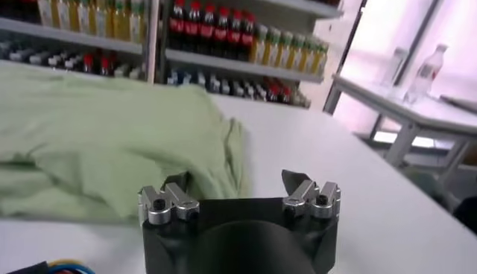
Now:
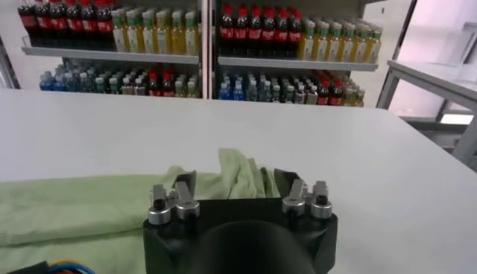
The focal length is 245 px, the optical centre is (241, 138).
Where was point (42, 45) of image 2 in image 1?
out of view
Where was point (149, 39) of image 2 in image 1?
[85, 17]
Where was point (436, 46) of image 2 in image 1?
[373, 69]
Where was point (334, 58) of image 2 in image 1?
[284, 66]
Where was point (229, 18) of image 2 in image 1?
[180, 11]
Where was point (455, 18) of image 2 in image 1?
[387, 47]
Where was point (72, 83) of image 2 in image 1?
out of view
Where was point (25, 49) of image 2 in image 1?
out of view
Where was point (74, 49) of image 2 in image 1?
out of view
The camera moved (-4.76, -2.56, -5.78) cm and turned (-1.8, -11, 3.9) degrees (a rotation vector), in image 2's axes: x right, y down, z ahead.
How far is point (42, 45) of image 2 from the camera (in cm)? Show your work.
Same point in image 1: out of view, so can't triangulate
Depth ~ 122.4 cm
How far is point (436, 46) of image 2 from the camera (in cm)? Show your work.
Same point in image 1: (373, 69)
Lens distortion: small
Without the rotation = (373, 69) rotated by (1.8, 11, -3.9) degrees = (437, 39)
Parallax in y = 39 - 46 = -7 px, too small to triangulate
Depth ~ 179.8 cm
